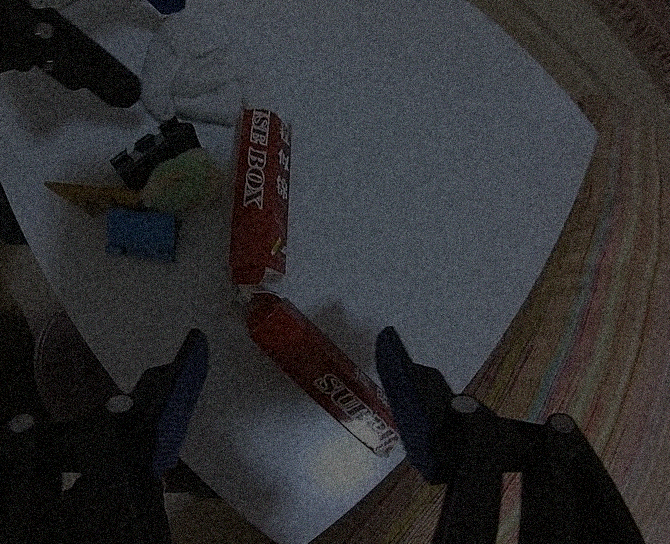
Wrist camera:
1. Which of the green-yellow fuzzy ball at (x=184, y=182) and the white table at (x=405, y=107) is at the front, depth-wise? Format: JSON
{"result": "green-yellow fuzzy ball"}
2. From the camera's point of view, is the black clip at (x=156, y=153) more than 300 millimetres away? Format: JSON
{"result": false}
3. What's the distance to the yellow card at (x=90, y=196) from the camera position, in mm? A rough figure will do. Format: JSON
{"result_mm": 125}
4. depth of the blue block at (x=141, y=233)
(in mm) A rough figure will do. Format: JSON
{"result_mm": 130}
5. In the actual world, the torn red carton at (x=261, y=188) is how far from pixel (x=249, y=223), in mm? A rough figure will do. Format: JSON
{"result_mm": 17}
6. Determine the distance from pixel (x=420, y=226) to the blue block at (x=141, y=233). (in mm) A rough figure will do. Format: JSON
{"result_mm": 131}
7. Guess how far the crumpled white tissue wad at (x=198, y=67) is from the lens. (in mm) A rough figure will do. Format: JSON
{"result_mm": 132}
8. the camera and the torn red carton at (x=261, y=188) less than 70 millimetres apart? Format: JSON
{"result": false}
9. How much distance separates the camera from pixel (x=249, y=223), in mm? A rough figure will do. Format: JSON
{"result_mm": 137}
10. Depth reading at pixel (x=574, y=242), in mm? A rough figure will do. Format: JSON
{"result_mm": 397}
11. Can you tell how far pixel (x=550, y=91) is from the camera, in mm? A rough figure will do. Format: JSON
{"result_mm": 237}
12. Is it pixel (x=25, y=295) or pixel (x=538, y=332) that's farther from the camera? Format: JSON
{"result": "pixel (x=25, y=295)"}
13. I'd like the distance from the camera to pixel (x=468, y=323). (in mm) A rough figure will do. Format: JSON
{"result_mm": 169}
